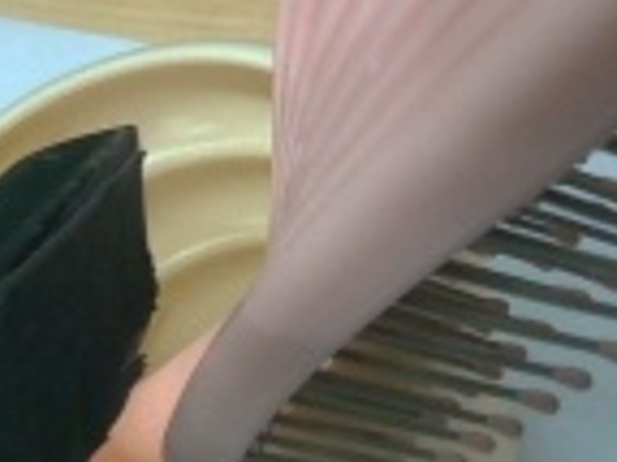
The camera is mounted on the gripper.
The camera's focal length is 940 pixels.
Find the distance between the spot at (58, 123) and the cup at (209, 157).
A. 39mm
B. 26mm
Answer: B.
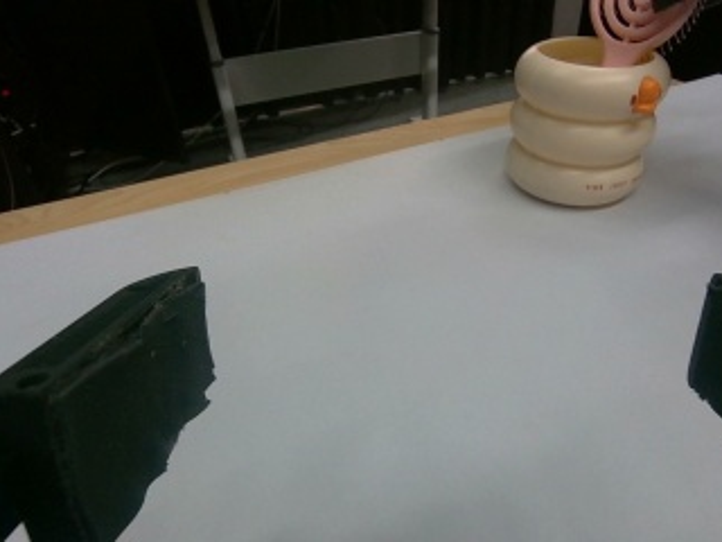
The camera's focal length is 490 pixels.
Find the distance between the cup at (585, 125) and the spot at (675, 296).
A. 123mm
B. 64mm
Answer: A.
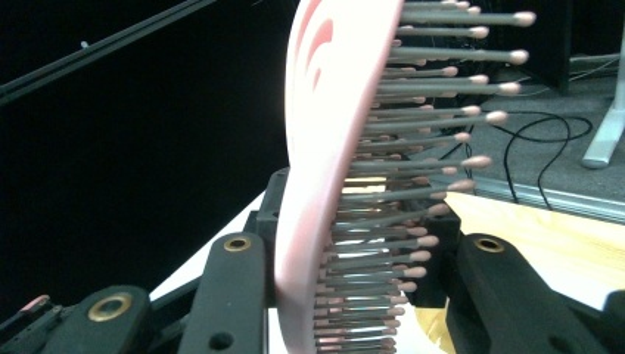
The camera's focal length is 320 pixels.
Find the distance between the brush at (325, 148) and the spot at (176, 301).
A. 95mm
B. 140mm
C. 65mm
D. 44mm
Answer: D.
